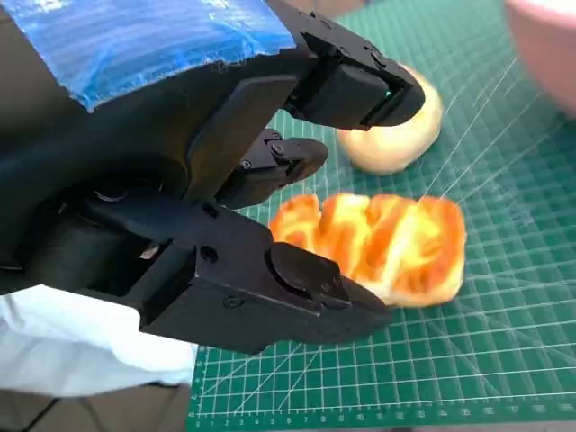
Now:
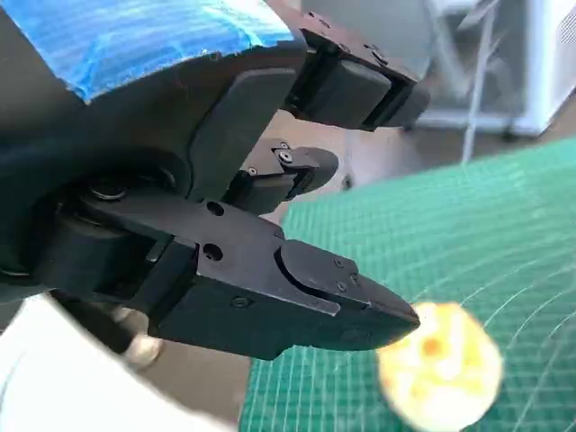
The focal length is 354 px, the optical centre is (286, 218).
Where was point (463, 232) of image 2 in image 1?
[418, 36]
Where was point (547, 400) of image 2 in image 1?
[481, 129]
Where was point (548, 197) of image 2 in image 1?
out of view
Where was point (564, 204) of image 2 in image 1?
out of view
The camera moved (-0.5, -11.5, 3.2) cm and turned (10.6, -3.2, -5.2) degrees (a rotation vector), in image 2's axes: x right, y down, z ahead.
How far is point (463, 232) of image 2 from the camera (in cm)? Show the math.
In image 1: (418, 36)
Lens distortion: small
Corrected for the turn = (418, 36) rotated by (-10.6, 3.2, 5.2) degrees = (443, 122)
Parallax in y = 122 - 232 = -110 px
Pixels from centre = 122 - 218 = -96 px
Depth = (focal length × move down - pixels from centre × move ahead) / parallax = (354 × (-11.5) - (-96) × 3.2) / (-110) = (-4071 - (-307.2)) / (-110) = -3763.8 / (-110) = 34.2 cm
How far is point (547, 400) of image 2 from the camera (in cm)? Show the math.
In image 1: (481, 129)
Lens distortion: small
Corrected for the turn = (481, 129) rotated by (-10.6, 3.2, 5.2) degrees = (507, 213)
Parallax in y = 213 - 400 = -187 px
Pixels from centre = 213 - 218 = -5 px
Depth = (focal length × move down - pixels from centre × move ahead) / parallax = (354 × (-11.5) - (-5) × 3.2) / (-187) = (-4071 - (-16)) / (-187) = -4055 / (-187) = 21.7 cm
